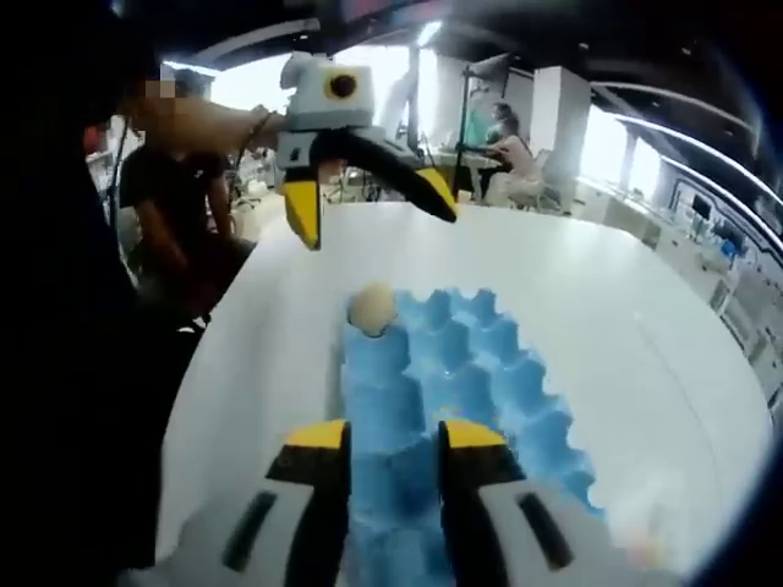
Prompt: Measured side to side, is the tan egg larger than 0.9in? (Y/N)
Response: Y

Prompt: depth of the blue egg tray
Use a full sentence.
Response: The picture puts the blue egg tray at a depth of 7.0in.

